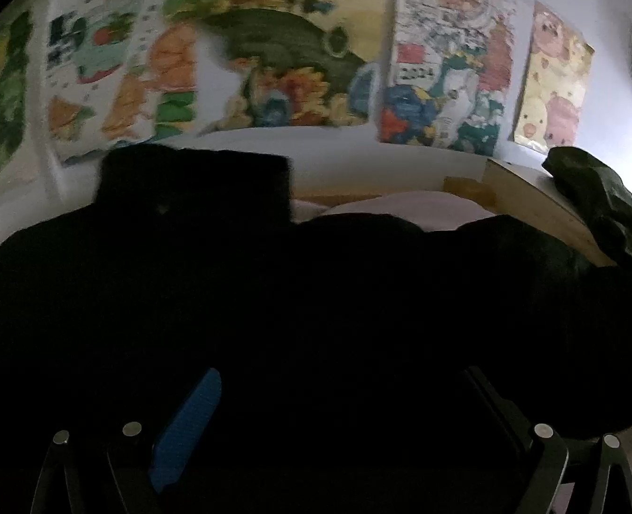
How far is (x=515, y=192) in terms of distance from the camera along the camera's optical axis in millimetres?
399

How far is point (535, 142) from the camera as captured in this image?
1.528ft

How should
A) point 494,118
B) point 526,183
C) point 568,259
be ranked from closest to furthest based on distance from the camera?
point 568,259 → point 526,183 → point 494,118

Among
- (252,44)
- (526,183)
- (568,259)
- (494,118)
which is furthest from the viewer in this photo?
(494,118)

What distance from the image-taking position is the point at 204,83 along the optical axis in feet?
1.055

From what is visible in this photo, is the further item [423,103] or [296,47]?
[423,103]

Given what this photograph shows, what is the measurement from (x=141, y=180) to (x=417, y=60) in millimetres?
413

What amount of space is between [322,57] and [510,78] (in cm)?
36.6

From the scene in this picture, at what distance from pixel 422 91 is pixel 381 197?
0.197 m

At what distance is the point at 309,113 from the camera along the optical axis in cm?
38.4

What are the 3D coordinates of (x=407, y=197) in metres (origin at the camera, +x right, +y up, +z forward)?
(0.127, 0.085, 0.387)

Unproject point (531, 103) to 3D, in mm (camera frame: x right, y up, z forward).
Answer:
(434, 336, 412)

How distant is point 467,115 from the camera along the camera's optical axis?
41.8cm

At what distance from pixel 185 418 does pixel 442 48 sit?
53.3 cm

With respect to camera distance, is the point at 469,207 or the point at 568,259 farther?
the point at 469,207

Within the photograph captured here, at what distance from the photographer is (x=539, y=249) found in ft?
0.652

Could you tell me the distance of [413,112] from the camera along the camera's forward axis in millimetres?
406

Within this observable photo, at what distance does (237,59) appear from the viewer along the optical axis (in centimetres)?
31.4

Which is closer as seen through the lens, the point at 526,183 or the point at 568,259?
the point at 568,259

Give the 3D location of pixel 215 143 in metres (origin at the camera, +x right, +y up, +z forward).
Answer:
(-0.144, 0.162, 0.373)

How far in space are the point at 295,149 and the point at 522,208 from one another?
0.378 m

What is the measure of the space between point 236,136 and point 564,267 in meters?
0.420

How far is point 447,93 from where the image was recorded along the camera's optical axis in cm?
39.2
